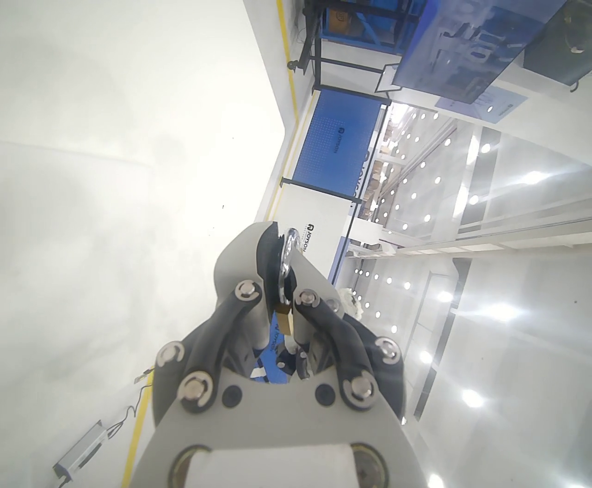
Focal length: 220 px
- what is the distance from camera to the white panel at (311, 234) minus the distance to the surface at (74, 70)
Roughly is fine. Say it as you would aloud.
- Three hundred two centimetres
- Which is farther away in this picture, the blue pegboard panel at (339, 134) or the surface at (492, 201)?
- The surface at (492, 201)
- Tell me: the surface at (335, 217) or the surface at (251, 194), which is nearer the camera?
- The surface at (251, 194)
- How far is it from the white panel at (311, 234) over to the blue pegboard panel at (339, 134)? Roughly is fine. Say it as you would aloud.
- One hundred forty-nine centimetres
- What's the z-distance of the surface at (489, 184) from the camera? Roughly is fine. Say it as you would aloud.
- Three hundred ninety-five centimetres
